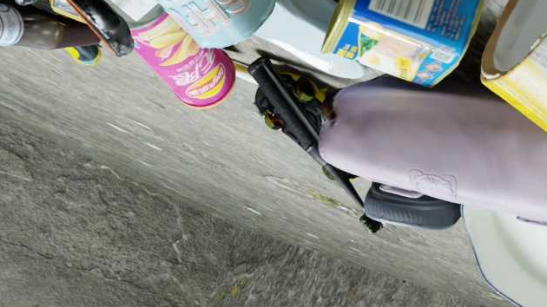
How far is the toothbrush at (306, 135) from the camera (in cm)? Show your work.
Opposite edges: (256, 93), (382, 224)
Actual size across the line of sight ≈ 18.3 cm
Apparent size = √((382 - 256)² + (224 - 93)²) = 182 px
Focal length ≈ 800 px
Distance = focal length · actual size / apparent size = 800 · 18.3 / 182 = 80.4 cm
